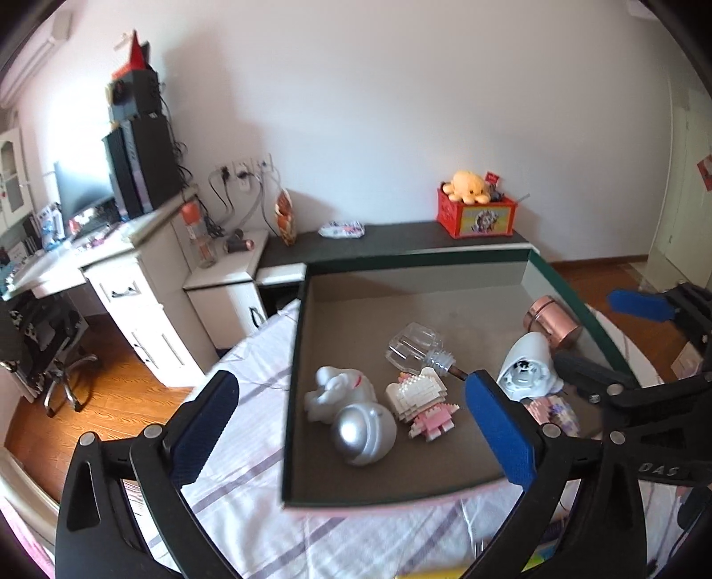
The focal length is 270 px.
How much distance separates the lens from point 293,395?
16.8 cm

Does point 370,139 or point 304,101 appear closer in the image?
point 304,101

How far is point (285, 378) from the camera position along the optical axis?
23.9 centimetres

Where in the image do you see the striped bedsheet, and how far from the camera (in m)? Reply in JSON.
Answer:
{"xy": [249, 503], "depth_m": 0.145}

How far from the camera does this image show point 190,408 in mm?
75

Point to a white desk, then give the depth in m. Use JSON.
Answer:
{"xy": [132, 267], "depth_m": 0.652}

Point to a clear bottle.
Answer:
(412, 346)

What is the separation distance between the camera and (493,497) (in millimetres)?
135

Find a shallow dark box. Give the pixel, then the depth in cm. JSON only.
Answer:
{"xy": [297, 379], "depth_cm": 18.0}

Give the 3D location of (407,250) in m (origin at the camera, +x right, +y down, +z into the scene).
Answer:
(0.222, -0.165, 1.036)

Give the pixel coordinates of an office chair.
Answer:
(45, 339)

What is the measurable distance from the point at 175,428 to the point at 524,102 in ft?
5.199

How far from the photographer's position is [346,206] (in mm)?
1199

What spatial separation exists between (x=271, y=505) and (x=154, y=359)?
1092mm

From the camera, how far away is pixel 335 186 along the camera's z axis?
1137 millimetres

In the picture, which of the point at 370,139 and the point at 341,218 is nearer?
the point at 370,139

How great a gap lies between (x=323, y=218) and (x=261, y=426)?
1.120 metres

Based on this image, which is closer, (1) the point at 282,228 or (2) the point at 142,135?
(2) the point at 142,135

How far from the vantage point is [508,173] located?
113.0 centimetres

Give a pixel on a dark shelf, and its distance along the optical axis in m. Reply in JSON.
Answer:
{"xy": [400, 235], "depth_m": 1.140}

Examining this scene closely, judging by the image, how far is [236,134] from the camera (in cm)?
94.4

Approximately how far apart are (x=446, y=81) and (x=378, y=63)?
302 millimetres

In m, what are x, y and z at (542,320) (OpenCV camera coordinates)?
(0.189, 0.027, 0.220)
